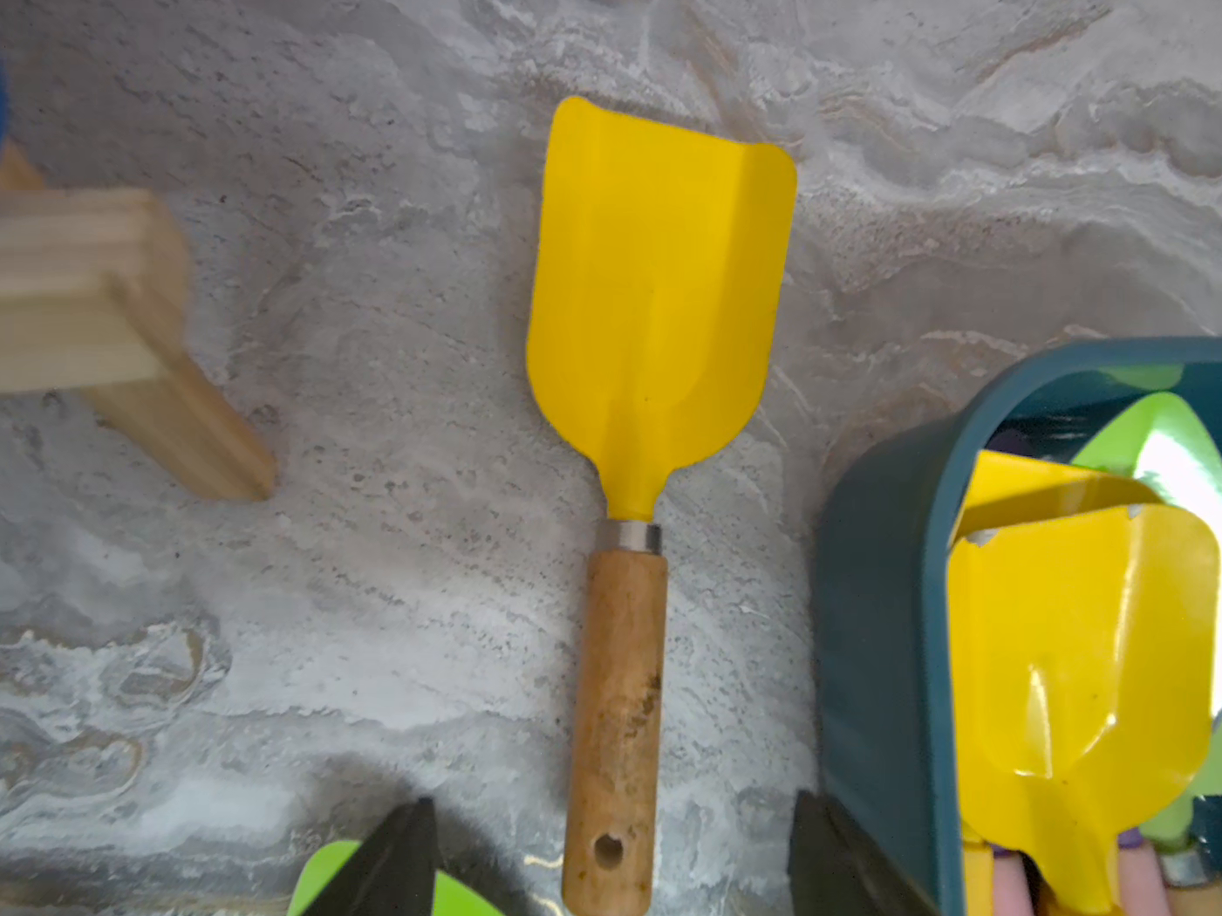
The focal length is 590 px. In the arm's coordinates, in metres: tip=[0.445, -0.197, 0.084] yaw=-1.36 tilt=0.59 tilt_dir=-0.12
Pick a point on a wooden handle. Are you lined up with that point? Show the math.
Wooden handle: pixel (619, 700)
Going straight down, the gripper lands at: (572, 731)
Offset right in the picture: about 0.010 m
Offset up in the picture: about 0.008 m
Picture right, in the arm's axes = (cos(yaw), sin(yaw)) = (cos(-1.36), sin(-1.36)) = (0.209, -0.978)
Picture up, in the arm's axes = (-sin(yaw), cos(yaw)) = (0.978, 0.209)
Move = offset right * picture right + offset up * picture up = 0.010 * (0.209, -0.978) + 0.008 * (0.978, 0.209) = (0.010, -0.008) m
Goal = tip + move = (0.445, -0.197) + (0.010, -0.008) = (0.455, -0.205) m
Length of the move = sqrt(0.010^2 + (-0.008)^2) = 0.013 m
Lined up (within 0.02 m)? 0.013 < 0.02, so yes
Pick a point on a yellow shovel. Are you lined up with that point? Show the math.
Yellow shovel: pixel (665, 205)
Going straight down, the gripper lands at: (572, 731)
Offset right in the picture: about 0.025 m
Offset up in the picture: about 0.129 m
Picture right, in the arm's axes = (cos(yaw), sin(yaw)) = (cos(-1.36), sin(-1.36)) = (0.209, -0.978)
Picture up, in the arm's axes = (-sin(yaw), cos(yaw)) = (0.978, 0.209)
Move = offset right * picture right + offset up * picture up = 0.025 * (0.209, -0.978) + 0.129 * (0.978, 0.209) = (0.131, 0.003) m
Goal = tip + move = (0.445, -0.197) + (0.131, 0.003) = (0.576, -0.194) m
Length of the move = sqrt(0.131^2 + 0.003^2) = 0.131 m
Lined up (within 0.02 m)? 0.131 >= 0.02, so no
